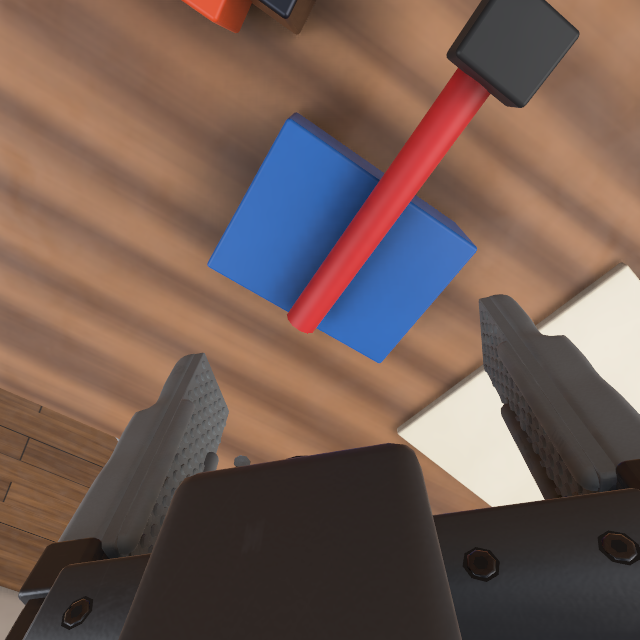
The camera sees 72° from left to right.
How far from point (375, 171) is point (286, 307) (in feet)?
0.297

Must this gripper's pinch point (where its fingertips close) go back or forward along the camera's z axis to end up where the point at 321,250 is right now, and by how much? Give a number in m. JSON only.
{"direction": "forward", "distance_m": 0.082}

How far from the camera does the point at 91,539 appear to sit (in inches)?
3.59

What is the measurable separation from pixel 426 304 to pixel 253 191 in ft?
0.374

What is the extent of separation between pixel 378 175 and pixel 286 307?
89 mm

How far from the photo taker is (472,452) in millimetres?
363

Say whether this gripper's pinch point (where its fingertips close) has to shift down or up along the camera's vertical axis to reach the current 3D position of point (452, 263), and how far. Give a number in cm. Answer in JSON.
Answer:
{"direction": "up", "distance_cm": 4.5}

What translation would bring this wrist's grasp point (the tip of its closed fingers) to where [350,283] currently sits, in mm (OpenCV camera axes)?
(9, -34, 91)

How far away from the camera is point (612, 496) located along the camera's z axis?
6.4 centimetres

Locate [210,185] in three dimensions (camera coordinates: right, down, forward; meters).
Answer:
(-0.068, -0.083, 0.273)

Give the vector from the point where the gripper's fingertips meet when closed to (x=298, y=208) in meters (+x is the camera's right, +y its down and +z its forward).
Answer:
(-0.020, -0.072, 0.071)

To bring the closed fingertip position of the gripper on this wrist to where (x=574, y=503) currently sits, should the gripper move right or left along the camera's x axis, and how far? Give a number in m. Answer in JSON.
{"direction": "right", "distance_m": 0.029}

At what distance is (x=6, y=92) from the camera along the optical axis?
251mm

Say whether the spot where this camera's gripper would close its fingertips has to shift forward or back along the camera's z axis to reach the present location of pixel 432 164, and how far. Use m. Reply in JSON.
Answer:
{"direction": "forward", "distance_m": 0.039}

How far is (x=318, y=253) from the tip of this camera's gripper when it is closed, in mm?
97

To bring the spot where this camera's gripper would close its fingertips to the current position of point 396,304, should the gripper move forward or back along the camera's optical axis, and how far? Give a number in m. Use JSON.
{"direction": "forward", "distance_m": 0.096}

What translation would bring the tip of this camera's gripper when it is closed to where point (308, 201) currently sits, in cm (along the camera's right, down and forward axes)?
(-1.4, -7.5, 7.0)

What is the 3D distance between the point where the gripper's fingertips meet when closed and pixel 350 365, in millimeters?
179

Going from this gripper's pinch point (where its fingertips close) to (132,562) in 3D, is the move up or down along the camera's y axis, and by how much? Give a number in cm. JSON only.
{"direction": "down", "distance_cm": 2.7}

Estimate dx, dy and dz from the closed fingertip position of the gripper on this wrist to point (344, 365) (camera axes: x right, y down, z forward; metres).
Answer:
(0.010, 0.021, 0.177)
